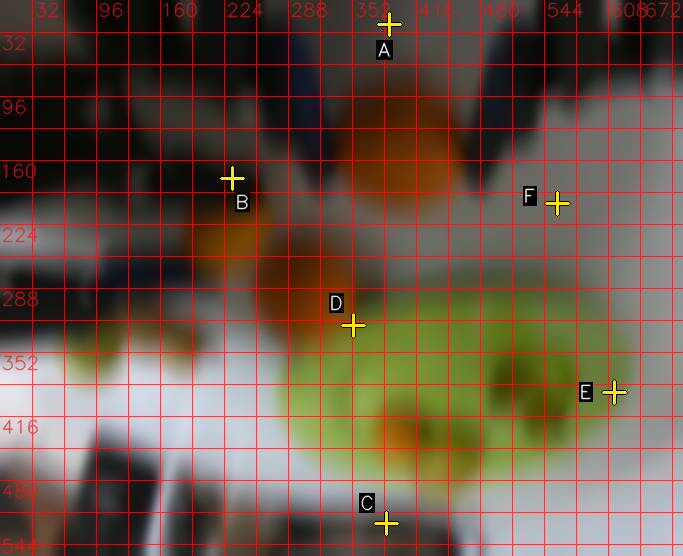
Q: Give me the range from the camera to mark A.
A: approximately 10.4 centimeters
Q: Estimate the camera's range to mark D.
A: approximately 16.7 centimeters
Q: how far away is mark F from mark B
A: approximately 12.4 centimeters
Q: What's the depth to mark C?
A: approximately 39.0 centimeters
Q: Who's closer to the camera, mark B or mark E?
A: mark B
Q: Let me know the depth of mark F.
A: approximately 13.5 centimeters
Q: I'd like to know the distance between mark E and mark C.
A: approximately 32.5 centimeters
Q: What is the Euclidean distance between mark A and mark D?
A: approximately 11.9 centimeters
